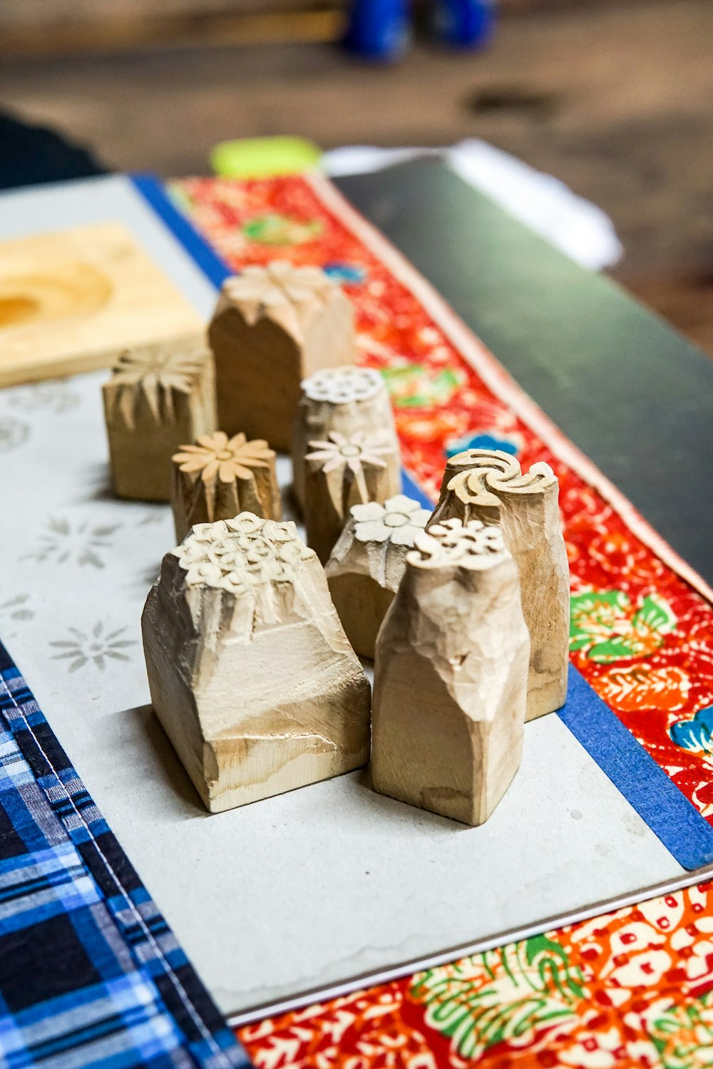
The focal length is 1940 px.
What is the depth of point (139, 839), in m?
0.45
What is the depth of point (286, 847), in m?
0.44
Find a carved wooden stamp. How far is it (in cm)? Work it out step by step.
Position in the image: (452, 675)
Endpoints: (441, 814), (458, 519)
Apparent span = √((458 − 441)² + (814 − 519)²) = 295 px
Actual span ≈ 6.5 cm
Distance from the camera = focal length × actual span ÷ apparent span = 1940 × 6.5 ÷ 295 = 42.7 cm
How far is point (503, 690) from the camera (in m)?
0.43
